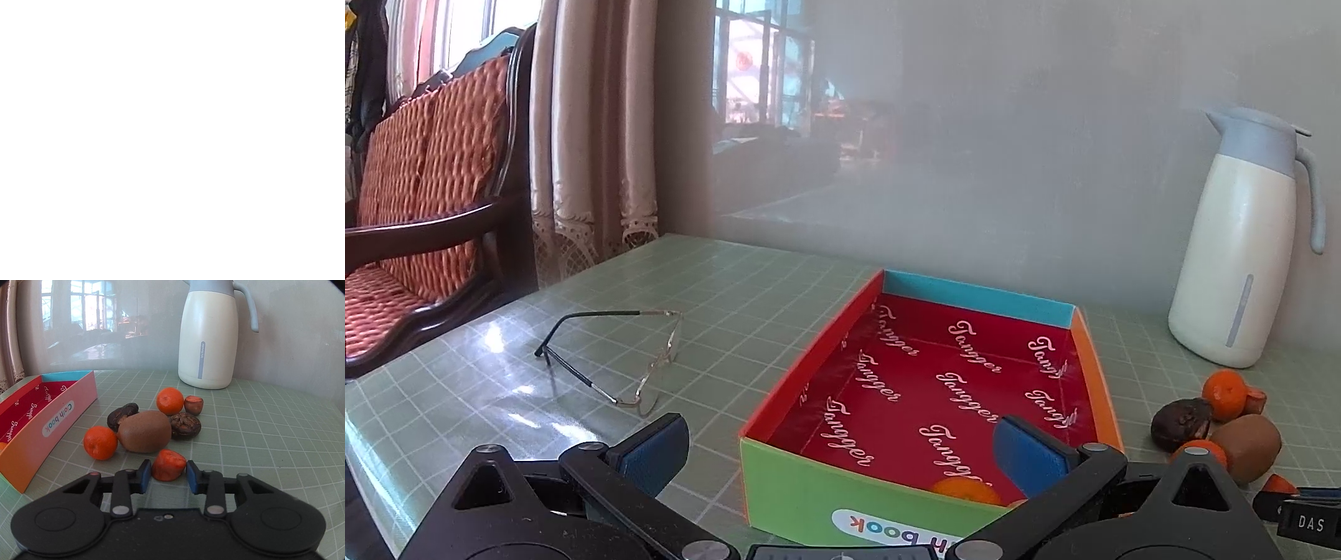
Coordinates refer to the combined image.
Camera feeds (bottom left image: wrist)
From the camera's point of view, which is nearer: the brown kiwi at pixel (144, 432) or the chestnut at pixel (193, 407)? the brown kiwi
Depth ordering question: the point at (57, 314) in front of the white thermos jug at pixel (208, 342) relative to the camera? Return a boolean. false
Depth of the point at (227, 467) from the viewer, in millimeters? approximately 165 mm
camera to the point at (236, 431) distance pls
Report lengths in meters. approximately 0.214 m
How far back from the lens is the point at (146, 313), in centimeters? approximately 35.3 cm
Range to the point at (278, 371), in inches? approximately 14.6 in
